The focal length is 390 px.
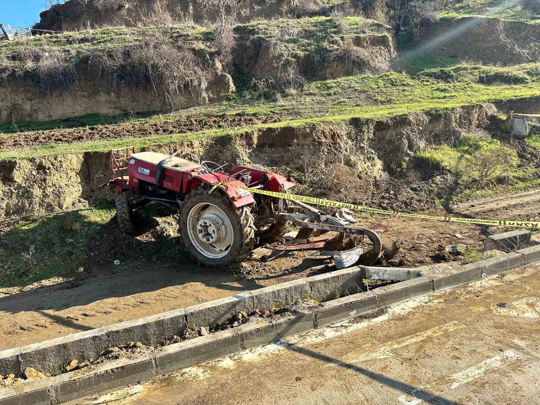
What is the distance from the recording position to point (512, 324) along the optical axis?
475 centimetres

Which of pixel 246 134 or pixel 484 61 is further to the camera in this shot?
pixel 484 61

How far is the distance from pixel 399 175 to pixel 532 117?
6.70m

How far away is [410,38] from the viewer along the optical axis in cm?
2362

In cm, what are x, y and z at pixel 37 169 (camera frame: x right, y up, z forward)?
(-492, 70, 832)

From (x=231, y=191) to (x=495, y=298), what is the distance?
406 cm

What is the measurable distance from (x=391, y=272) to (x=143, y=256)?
445 centimetres

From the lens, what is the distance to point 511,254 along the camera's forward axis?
21.1 ft

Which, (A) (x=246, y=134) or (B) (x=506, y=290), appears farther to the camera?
(A) (x=246, y=134)

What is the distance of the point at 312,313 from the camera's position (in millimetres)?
4859

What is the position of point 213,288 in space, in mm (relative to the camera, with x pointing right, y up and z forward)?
(-875, -1322, 6043)

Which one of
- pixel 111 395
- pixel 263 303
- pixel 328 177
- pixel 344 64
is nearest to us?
pixel 111 395

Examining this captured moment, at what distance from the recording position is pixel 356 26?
70.4ft

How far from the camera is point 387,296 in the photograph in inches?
209

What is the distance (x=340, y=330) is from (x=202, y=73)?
46.5 ft

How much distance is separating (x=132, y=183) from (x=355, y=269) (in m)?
4.49

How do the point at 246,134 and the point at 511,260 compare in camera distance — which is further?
the point at 246,134

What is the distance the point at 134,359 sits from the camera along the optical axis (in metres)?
4.04

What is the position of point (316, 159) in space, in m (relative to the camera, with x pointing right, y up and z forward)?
(1.29, 1.20, 10.91)

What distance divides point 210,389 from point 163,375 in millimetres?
590

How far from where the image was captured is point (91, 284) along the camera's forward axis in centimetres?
653

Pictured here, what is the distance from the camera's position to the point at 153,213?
8.21 meters

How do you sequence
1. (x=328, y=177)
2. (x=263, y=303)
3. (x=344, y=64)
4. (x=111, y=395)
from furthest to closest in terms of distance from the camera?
(x=344, y=64), (x=328, y=177), (x=263, y=303), (x=111, y=395)
